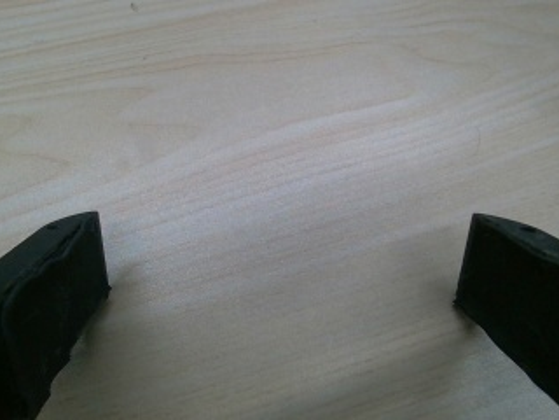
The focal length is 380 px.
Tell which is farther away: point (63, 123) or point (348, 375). point (63, 123)
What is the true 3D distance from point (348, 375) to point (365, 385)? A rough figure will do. about 5 mm
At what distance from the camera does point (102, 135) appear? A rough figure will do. about 118 mm
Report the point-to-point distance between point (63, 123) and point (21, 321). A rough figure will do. about 82 mm
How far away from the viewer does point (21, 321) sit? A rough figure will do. about 57 mm
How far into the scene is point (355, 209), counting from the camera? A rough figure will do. about 112 mm
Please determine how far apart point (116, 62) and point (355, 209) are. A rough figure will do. about 98 mm
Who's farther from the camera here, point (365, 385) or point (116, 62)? point (116, 62)
